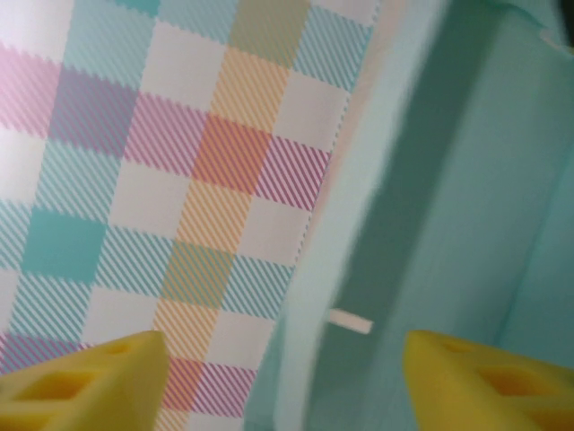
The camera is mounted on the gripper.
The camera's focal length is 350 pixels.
What's the distance to pixel <211, 246> from the camera position? (in inches) No need to be exact. Tell me briefly.
The camera is 19 inches from pixel <211, 246>.

Which of these is closer to the viewer: pixel <569, 215> or pixel <126, 38>? Tell me briefly.
Pixel <569, 215> is closer to the camera.

please estimate depth for pixel <213, 270>
(in inches) No need to be exact. Tell me briefly.
About 20 inches from the camera.

How long would a straight line from pixel <213, 270> to pixel <569, 215> be? (in inches) No need to be exact. Tell me briefly.
The distance is about 17 inches.

How far back from the lens is pixel <168, 88>? (in inches) No need to be exact. Tell me briefly.
17 inches from the camera.

How far is pixel <186, 212> from where the picture was taken? (in inches) No need to be exact. Tell me briefly.
Its depth is about 19 inches.

please estimate depth for pixel <302, 186>
(in inches) No need to be exact. Tell me briefly.
20 inches, roughly.

